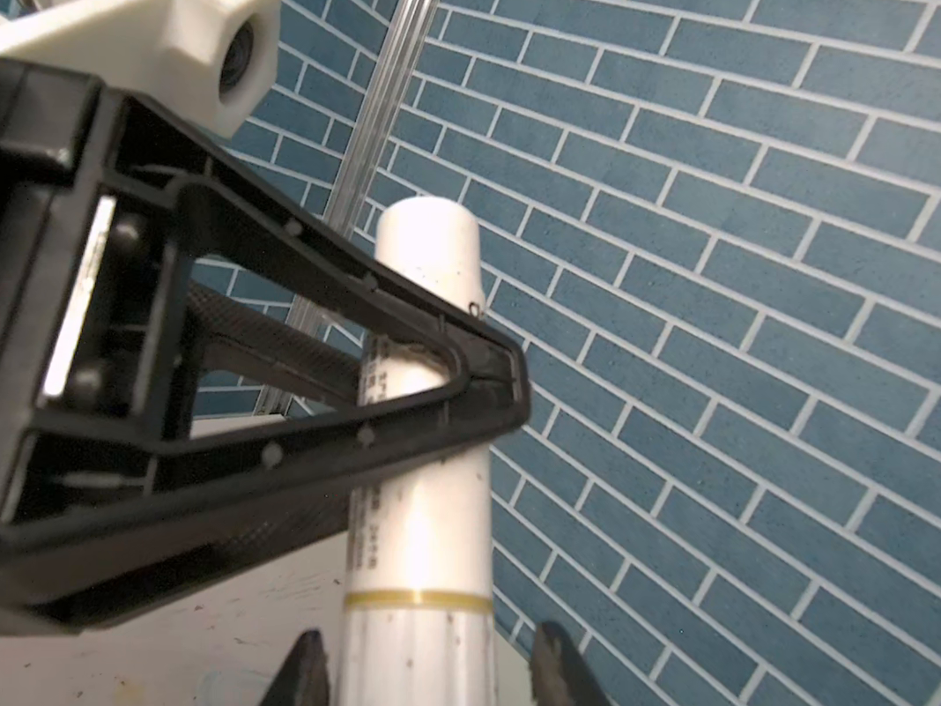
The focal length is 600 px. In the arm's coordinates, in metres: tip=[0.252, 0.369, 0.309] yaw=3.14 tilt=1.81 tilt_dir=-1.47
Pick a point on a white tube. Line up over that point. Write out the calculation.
White tube: pixel (424, 513)
Spot straight below the gripper: (416, 656)
Gap right in the image ≈ -0.007 m
Gap up in the image ≈ 0.004 m
Image right, in the arm's axes = (cos(yaw), sin(yaw)) = (cos(3.14), sin(3.14)) = (-1.000, 0.002)
Image up, in the arm's axes = (-sin(yaw), cos(yaw)) = (-0.002, -1.000)
Move = gap right × image right + gap up × image up = -0.007 × (-1.000, 0.002) + 0.004 × (-0.002, -1.000) = (0.007, -0.004) m
Target = tip + move = (0.252, 0.369) + (0.007, -0.004) = (0.259, 0.365) m
Length of the move = √(0.007² + (-0.004)²) = 0.008 m
Lined up to begin with (within 0.02 m)? 0.008 < 0.02, so yes
